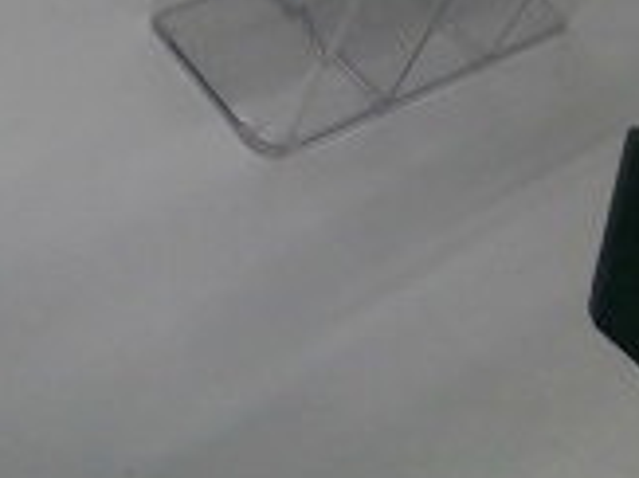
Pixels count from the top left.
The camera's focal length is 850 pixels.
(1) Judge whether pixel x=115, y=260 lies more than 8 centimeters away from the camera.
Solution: yes
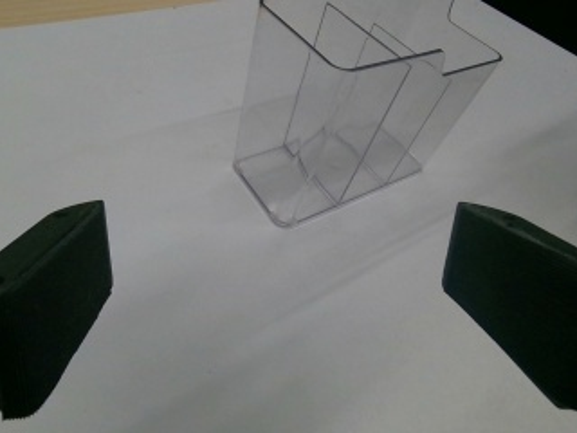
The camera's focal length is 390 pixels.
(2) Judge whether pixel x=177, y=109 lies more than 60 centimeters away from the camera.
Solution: no
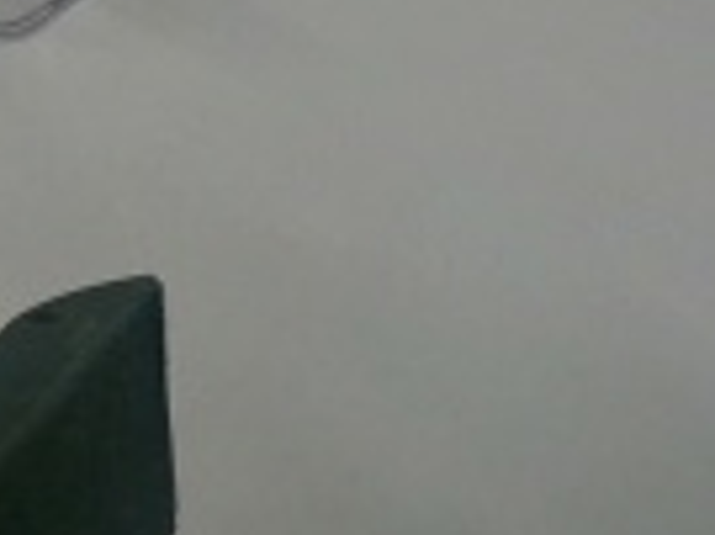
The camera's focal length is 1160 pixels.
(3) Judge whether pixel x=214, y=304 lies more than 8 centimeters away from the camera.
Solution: yes
